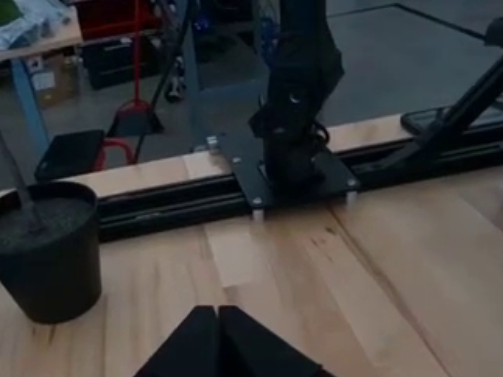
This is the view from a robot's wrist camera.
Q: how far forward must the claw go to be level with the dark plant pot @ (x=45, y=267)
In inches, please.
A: The dark plant pot @ (x=45, y=267) is 11.9 in ahead.
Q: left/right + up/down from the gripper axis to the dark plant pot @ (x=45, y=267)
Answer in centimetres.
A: The in-plane displacement from the gripper axis to the dark plant pot @ (x=45, y=267) amounts to 12.5 cm to the left and 10.8 cm down.
